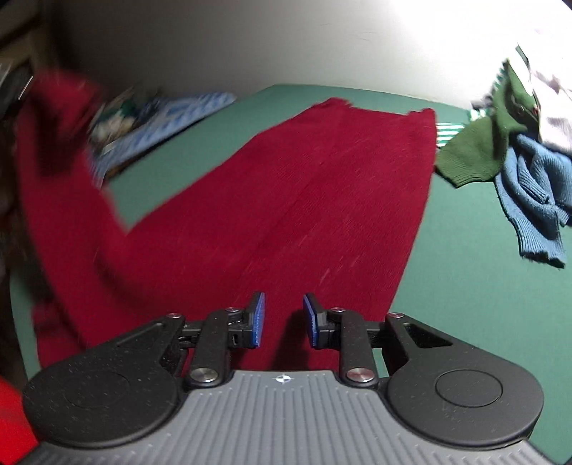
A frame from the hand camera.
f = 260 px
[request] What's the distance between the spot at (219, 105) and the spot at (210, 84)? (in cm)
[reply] 20.0 cm
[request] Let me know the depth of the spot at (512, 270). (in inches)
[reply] 6.9 in
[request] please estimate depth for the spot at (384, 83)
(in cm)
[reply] 51.7 cm
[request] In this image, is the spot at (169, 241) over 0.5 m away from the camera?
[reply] no
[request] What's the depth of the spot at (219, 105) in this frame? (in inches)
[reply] 27.4 in
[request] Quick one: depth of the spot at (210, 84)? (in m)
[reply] 0.808 m
